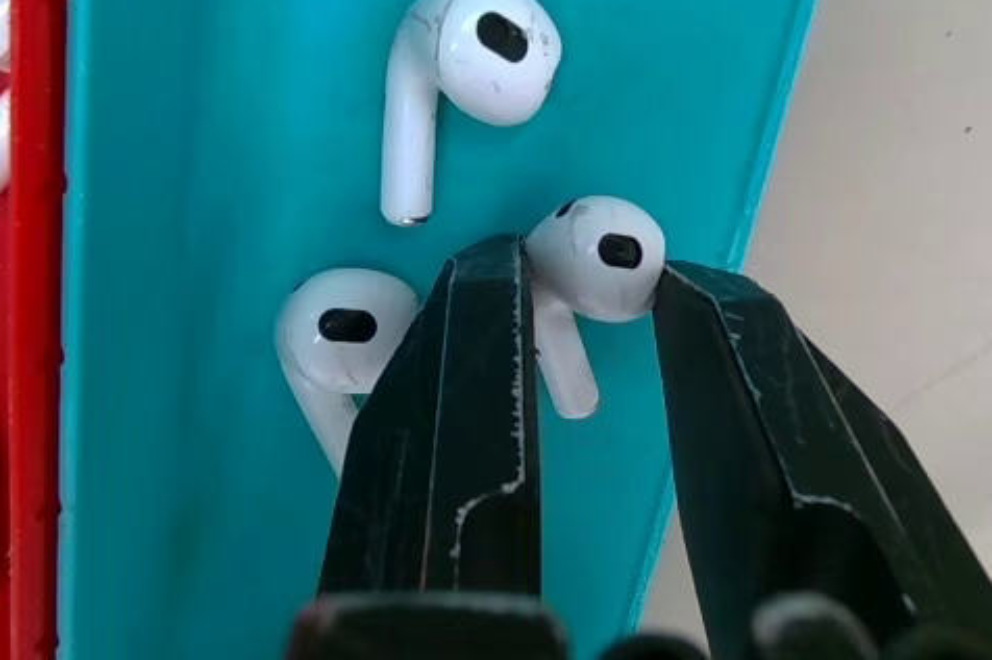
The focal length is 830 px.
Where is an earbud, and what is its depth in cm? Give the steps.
Location: (476, 40)
Edges: (383, 145), (534, 1)
Size in the image = √((534 - 383)² + (145 - 1)²) = 209 px
Actual size ≈ 2.4 cm
Distance from the camera = focal length · actual size / size in the image = 830 · 2.4 / 209 = 9.5 cm
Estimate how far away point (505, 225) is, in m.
0.105
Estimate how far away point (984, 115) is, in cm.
10.9
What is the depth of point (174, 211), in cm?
9.1
